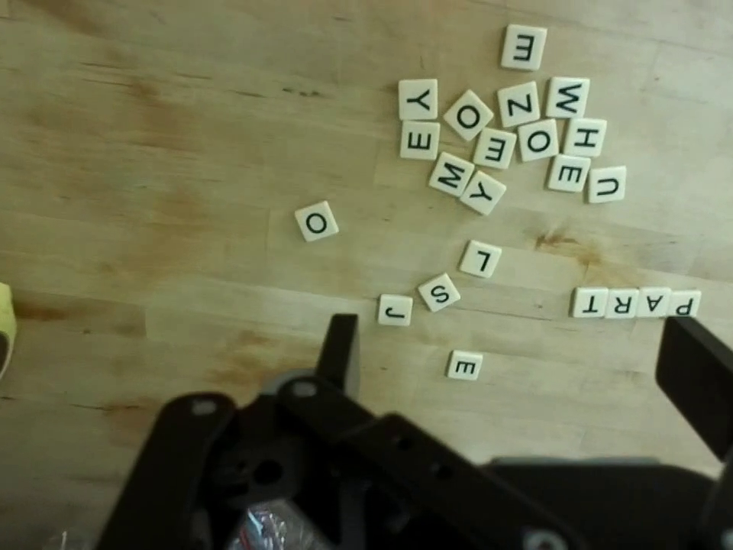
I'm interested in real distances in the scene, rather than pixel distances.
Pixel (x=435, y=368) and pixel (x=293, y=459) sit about 24 centimetres from each other.
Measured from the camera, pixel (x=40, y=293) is 33 centimetres away.
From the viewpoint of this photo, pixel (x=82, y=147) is 29 centimetres away.
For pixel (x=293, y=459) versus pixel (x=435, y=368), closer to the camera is pixel (x=293, y=459).
